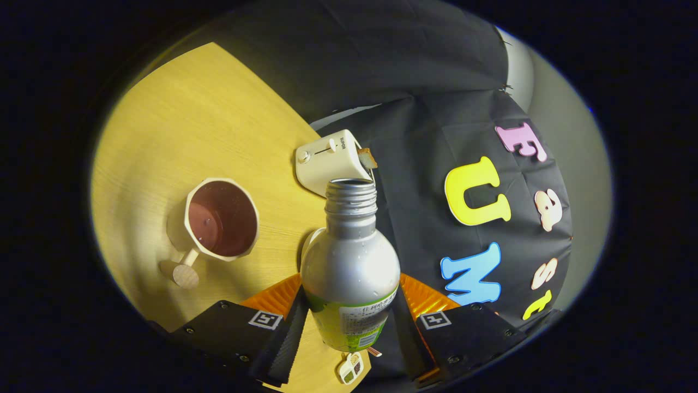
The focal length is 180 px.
Q: Is the white toaster seen at (329, 160) in excess of 30 cm from the lens?
A: Yes B: No
A: A
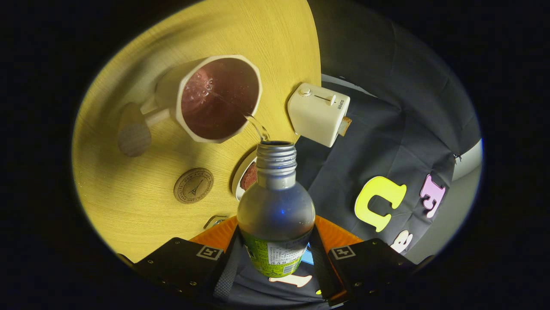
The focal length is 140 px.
Q: Is the spot at pixel (357, 72) in excess of 100 cm from the lens?
A: Yes B: No
A: B
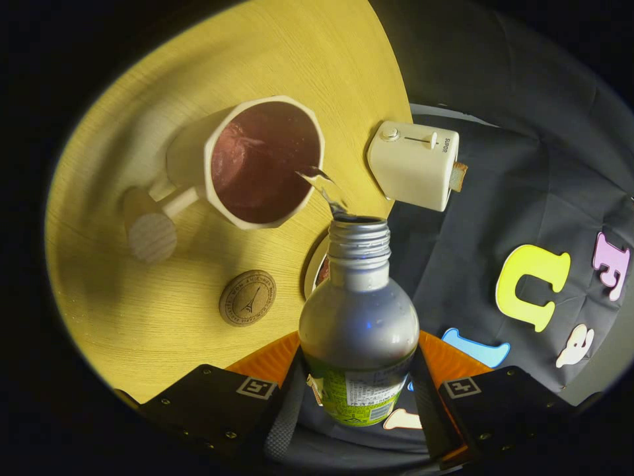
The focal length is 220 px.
Q: Is the silver bottle seen at (357, 318) in excess of 19 cm from the lens?
A: Yes B: No
A: B
